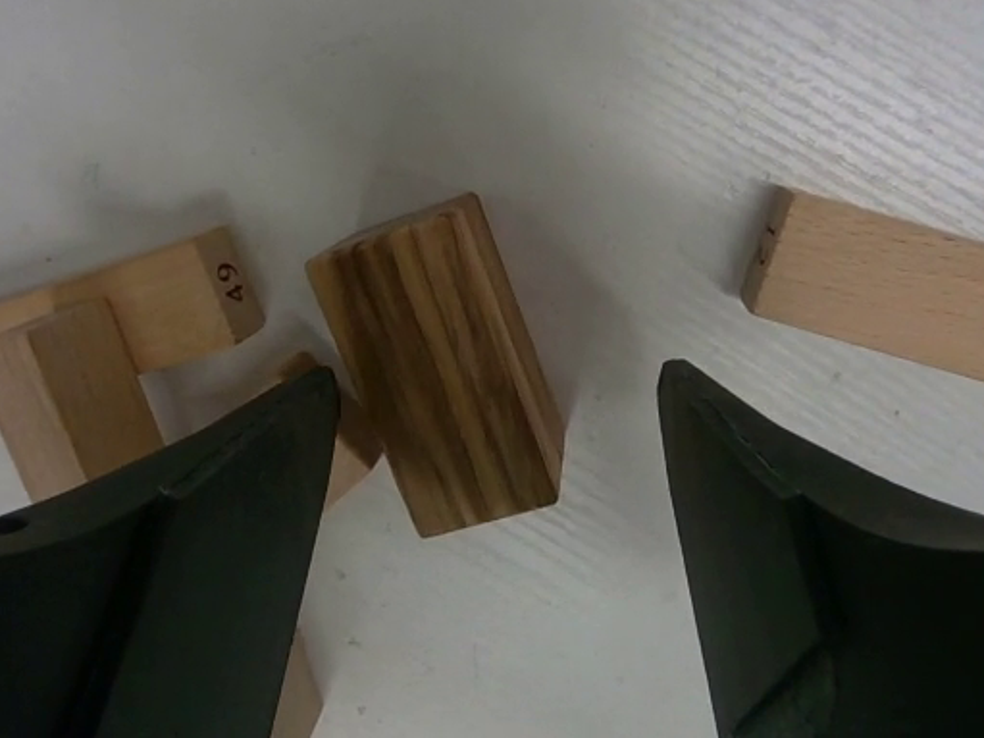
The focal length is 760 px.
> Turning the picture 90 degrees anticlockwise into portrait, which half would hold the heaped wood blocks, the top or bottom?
bottom
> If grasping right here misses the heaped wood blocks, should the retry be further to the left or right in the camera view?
left
